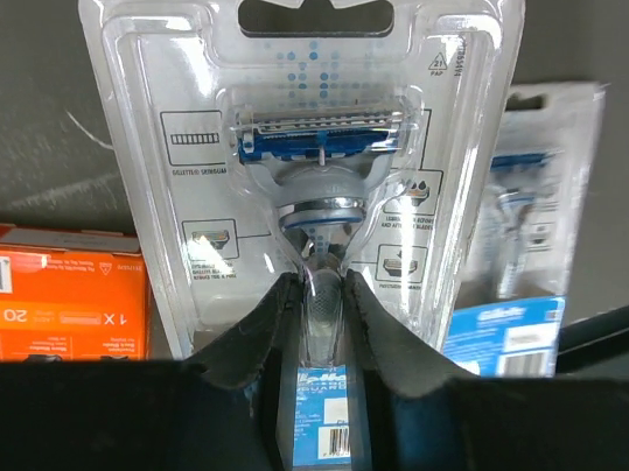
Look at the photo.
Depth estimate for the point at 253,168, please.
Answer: 4.4 inches
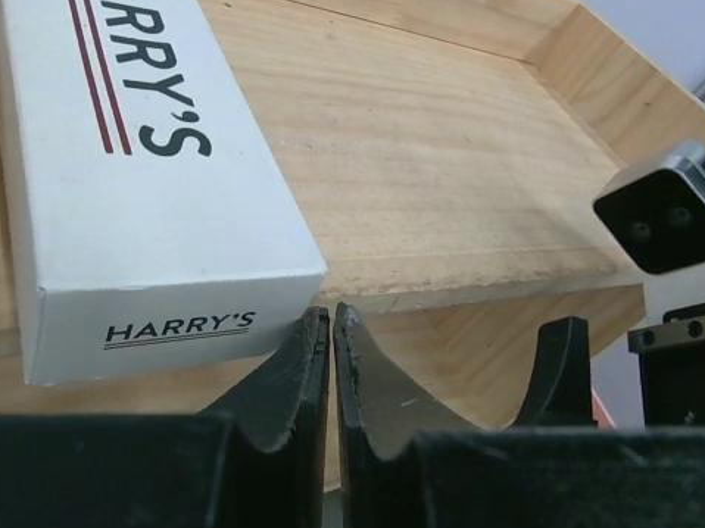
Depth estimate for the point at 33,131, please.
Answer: 4.3 inches
